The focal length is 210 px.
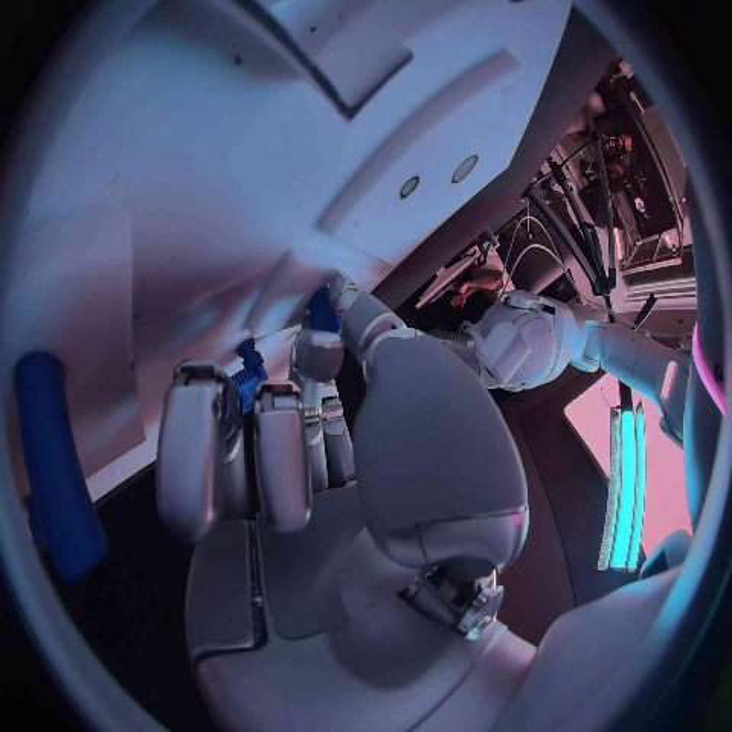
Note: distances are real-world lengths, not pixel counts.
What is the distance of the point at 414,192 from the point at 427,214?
47 millimetres

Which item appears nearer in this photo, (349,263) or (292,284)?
(292,284)

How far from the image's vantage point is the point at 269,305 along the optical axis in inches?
3.92

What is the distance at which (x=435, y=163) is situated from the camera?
7.9 centimetres

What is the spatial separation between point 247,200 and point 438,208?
0.140 metres

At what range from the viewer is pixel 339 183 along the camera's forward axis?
2.75 inches

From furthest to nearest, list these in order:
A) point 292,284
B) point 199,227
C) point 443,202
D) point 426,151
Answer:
point 443,202
point 292,284
point 426,151
point 199,227

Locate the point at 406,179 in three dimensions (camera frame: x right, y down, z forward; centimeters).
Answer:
(2.1, -7.0, 7.9)

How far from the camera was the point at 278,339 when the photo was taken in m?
0.163

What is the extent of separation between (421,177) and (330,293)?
0.075m

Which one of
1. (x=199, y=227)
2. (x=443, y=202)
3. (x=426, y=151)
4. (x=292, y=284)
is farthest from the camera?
(x=443, y=202)

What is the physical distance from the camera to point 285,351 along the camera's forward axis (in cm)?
20.7

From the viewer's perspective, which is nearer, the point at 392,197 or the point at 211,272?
the point at 211,272

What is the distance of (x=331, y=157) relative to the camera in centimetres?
5.7

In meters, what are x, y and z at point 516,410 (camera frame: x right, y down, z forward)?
(1.939, 0.445, 2.110)

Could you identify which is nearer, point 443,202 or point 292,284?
point 292,284

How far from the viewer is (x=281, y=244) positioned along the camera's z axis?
0.255ft

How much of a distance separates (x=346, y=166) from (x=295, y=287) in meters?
0.056

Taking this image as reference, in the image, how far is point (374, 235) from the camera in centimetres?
11.1

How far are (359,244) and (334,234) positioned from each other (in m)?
0.025

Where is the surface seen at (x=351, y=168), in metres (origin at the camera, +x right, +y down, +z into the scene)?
(-0.004, -0.062, 0.066)

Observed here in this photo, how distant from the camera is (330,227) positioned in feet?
0.275

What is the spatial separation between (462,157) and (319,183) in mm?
86
